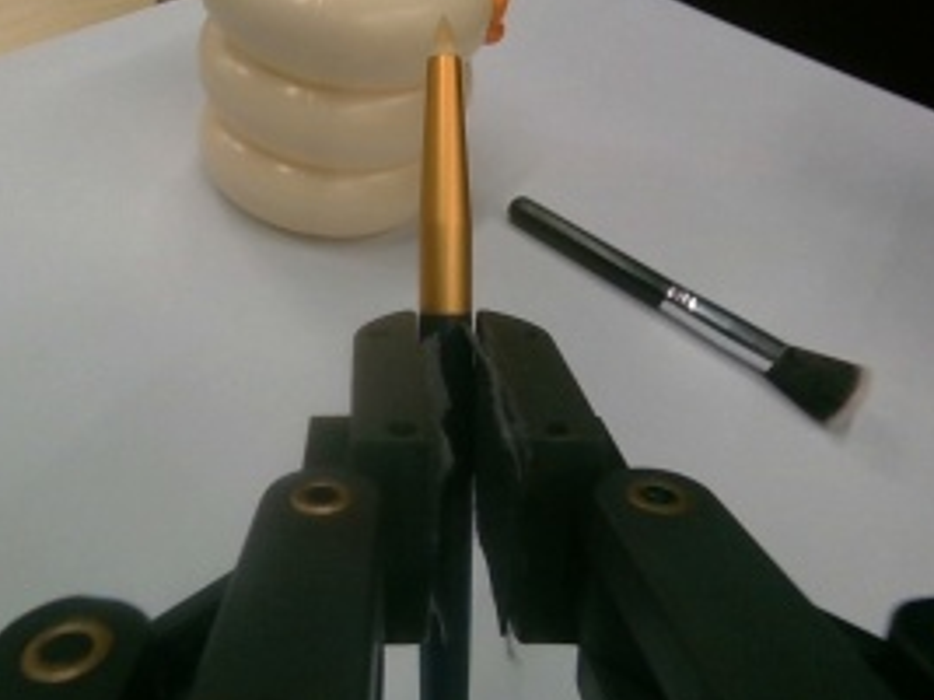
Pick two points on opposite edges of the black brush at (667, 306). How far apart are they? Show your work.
Physical size ≈ 12.4 cm
Edge pixels: (550, 246), (855, 402)
Size in the image = √((855 − 550)² + (402 − 246)²) = 343 px
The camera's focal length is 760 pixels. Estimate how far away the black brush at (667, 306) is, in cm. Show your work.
Depth = focal length × physical size ÷ size in the image = 760 × 12.4 ÷ 343 = 27.5 cm
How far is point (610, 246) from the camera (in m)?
0.307
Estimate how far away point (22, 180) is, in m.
0.291
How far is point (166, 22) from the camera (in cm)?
38.7
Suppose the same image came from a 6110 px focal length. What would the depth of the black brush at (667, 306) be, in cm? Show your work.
Depth = focal length × physical size ÷ size in the image = 6110 × 12.4 ÷ 343 = 220.9 cm
